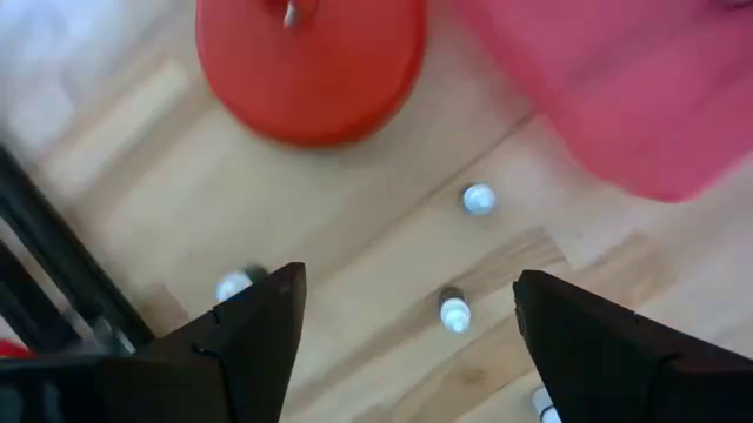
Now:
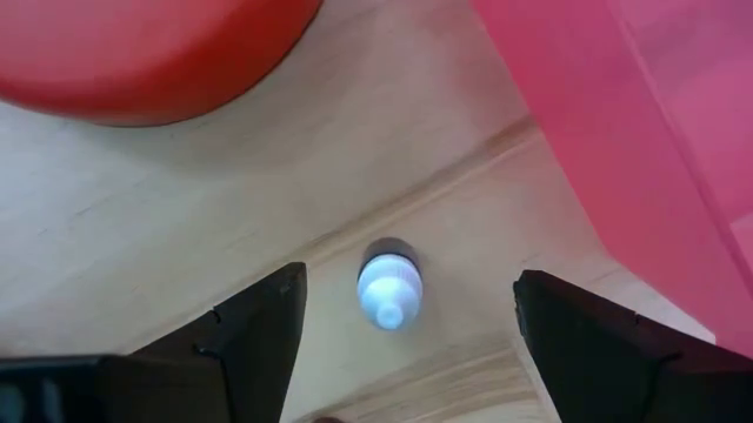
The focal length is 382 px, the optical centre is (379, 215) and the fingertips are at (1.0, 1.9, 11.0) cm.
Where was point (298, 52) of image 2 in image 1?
[413, 95]
